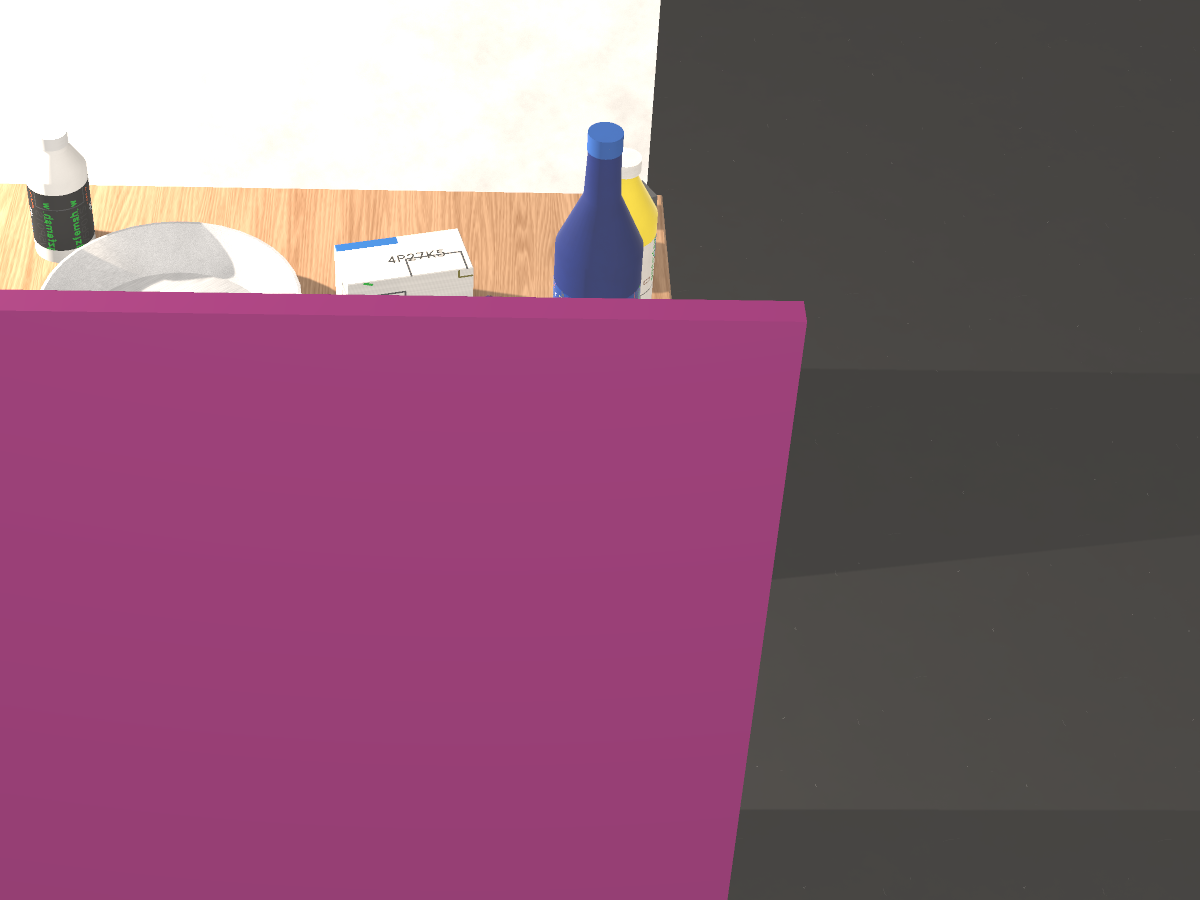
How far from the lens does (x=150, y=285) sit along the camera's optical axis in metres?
2.21

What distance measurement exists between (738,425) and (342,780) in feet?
1.43

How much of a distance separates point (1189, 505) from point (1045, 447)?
0.22 metres

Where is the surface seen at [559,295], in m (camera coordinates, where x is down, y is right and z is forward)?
(-0.133, -0.035, 2.006)

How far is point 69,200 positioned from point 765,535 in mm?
942

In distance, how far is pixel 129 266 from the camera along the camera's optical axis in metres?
2.21

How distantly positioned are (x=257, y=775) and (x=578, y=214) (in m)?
0.56

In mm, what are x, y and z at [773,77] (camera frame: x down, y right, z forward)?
(-661, 308, 4124)

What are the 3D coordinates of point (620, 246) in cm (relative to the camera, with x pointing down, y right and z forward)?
(-17.2, 1.7, 196.3)

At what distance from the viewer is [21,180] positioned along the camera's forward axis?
2.67 meters

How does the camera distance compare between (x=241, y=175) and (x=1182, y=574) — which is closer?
(x=241, y=175)

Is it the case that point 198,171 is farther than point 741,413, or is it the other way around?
point 198,171

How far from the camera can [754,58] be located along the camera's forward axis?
13.671 feet

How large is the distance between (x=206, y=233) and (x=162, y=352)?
830mm

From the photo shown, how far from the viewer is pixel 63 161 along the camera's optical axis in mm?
2173

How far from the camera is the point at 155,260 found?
87.41 inches

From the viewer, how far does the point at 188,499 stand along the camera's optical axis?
4.898 ft

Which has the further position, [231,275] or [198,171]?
[198,171]

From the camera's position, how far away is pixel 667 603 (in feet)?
5.16

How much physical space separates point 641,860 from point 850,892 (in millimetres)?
1112

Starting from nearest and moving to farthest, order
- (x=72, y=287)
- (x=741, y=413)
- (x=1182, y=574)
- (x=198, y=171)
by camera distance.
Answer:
1. (x=741, y=413)
2. (x=72, y=287)
3. (x=198, y=171)
4. (x=1182, y=574)

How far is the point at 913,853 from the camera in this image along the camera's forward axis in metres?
2.87

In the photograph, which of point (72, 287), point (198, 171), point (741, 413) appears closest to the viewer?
point (741, 413)
